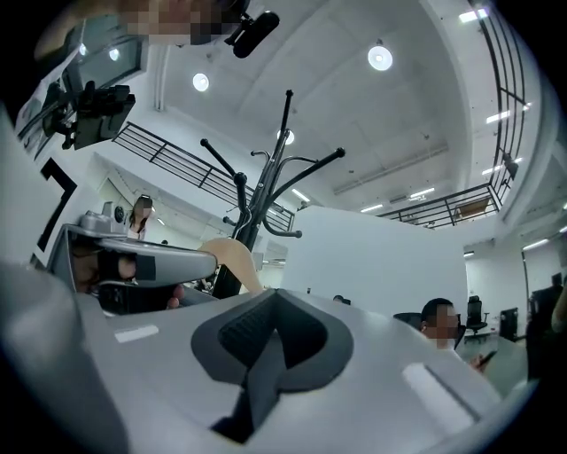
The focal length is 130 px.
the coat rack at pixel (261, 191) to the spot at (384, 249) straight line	97 inches
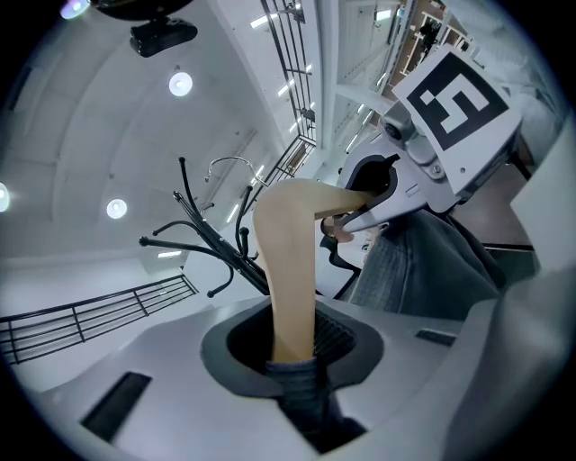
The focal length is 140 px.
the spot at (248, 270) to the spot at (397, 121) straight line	16 inches
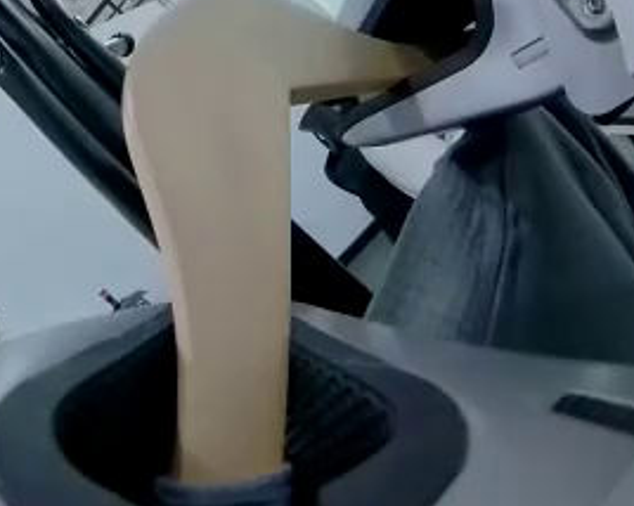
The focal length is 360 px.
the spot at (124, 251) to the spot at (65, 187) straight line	26 inches
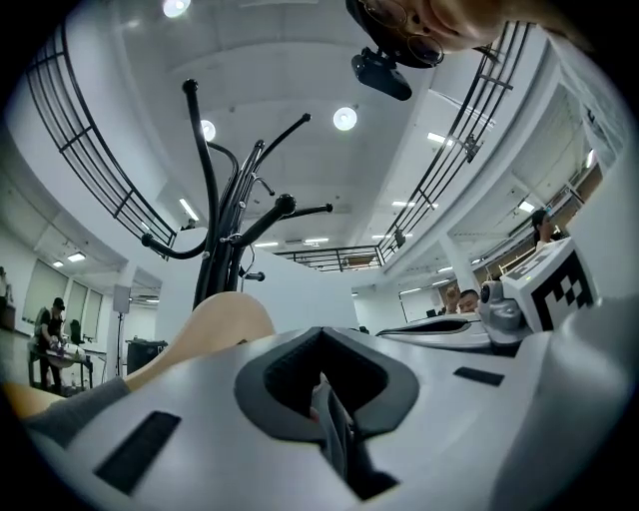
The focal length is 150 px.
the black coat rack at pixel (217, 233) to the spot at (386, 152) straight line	191 inches
